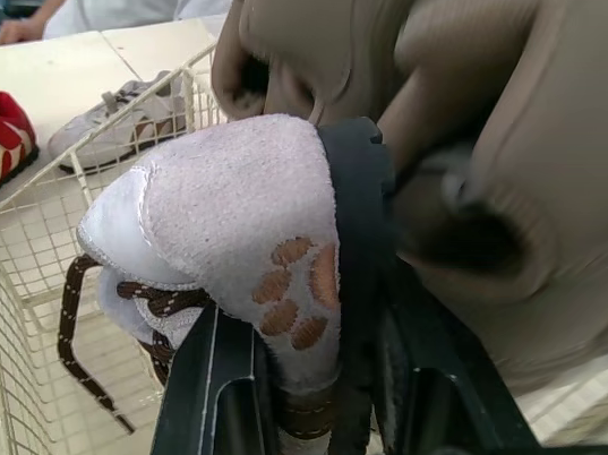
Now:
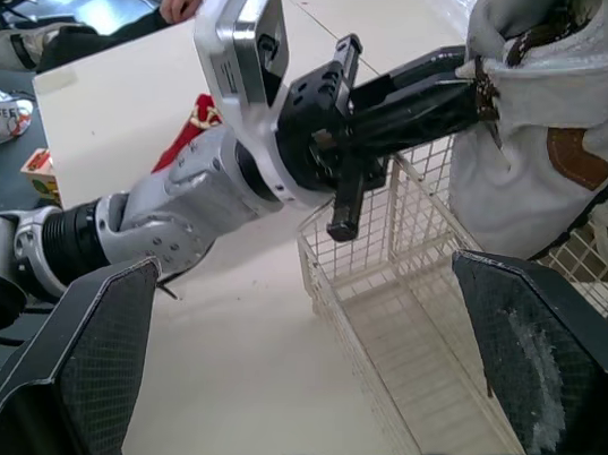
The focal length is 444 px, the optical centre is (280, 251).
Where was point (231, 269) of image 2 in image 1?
out of view
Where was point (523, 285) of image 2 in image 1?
on the gripper
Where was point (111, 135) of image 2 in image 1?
out of view
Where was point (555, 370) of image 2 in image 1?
on the gripper
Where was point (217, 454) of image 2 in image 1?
out of view
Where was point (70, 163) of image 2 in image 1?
out of view
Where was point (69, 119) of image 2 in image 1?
out of view
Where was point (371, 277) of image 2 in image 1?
hidden
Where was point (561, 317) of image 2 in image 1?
on the gripper
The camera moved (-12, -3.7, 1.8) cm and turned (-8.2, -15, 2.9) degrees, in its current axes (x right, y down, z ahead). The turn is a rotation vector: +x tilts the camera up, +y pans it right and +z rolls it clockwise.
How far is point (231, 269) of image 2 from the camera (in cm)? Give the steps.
Same point in image 1: out of view, so can't triangulate
Depth by eye: about 39.1 cm
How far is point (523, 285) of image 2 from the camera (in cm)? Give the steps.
Same point in image 1: it moves with the camera, so can't triangulate
Depth by eye: about 7.5 cm
